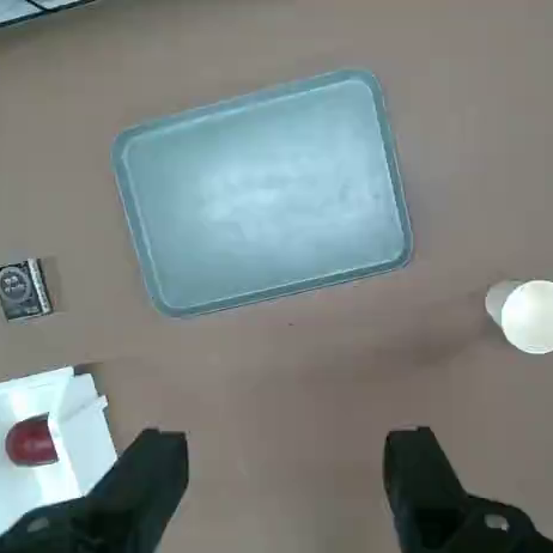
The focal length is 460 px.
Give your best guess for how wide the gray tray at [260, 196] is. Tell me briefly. 0.354 meters wide.
